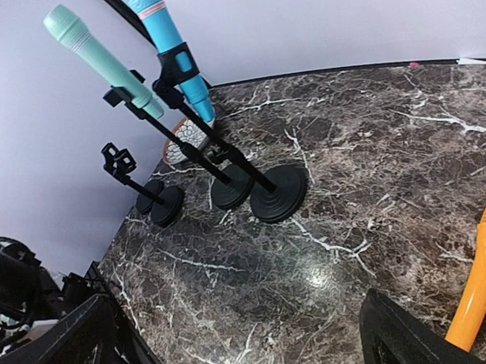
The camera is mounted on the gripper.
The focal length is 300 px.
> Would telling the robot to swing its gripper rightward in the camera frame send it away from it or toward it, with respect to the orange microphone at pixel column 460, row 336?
toward it
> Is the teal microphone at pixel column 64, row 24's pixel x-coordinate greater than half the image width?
no
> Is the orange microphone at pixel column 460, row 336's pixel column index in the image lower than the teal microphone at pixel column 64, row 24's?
no
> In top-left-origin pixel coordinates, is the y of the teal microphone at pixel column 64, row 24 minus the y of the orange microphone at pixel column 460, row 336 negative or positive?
negative
